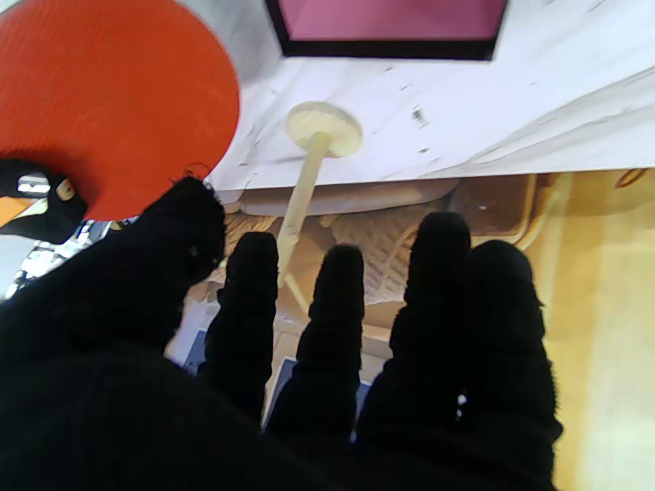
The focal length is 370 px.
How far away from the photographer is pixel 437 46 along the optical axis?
222 mm

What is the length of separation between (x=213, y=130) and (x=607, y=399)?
42.4cm

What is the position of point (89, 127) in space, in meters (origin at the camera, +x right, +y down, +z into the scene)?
(-0.141, -0.070, 0.206)

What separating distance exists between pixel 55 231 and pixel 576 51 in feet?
1.255

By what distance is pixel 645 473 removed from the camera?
1.114ft

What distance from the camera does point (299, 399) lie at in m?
0.124

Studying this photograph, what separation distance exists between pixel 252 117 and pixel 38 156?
0.274 meters

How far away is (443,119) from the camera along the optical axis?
378 millimetres

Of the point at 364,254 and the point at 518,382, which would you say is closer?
the point at 518,382

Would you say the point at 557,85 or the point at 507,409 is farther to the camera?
the point at 557,85

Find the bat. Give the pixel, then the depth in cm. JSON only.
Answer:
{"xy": [91, 103], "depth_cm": 19.9}

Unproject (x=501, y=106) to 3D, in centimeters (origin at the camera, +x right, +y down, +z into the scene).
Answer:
(15.1, -12.2, 34.5)

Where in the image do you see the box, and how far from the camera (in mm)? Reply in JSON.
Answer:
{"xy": [385, 47], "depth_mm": 228}

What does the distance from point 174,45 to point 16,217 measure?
15.0 centimetres

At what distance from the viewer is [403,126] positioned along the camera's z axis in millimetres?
400

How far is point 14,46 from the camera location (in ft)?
0.549

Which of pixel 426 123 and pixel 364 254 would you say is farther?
pixel 364 254

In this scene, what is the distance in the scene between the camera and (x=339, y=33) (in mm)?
237

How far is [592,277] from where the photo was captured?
42.7 cm
